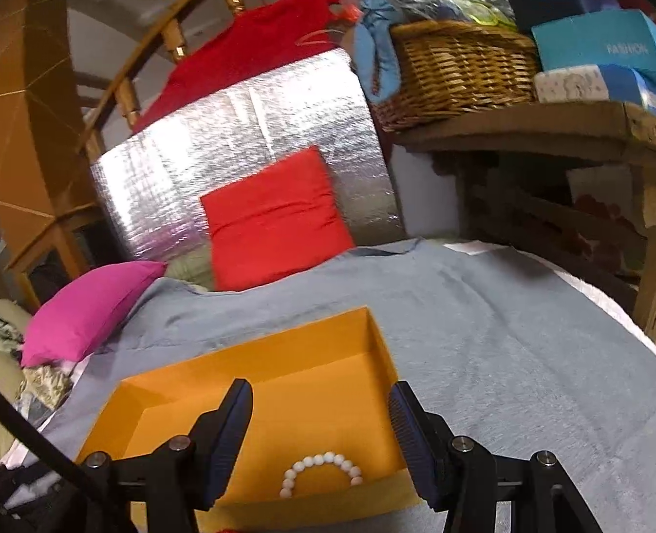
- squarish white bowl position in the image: no squarish white bowl in this image
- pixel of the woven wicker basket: column 454, row 70
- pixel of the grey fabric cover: column 483, row 353
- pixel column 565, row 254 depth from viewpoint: 580 mm
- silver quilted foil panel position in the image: column 240, row 158
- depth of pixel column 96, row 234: 880 mm
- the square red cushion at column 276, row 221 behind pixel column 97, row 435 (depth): 571 mm
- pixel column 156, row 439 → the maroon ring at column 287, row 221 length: maroon ring not found
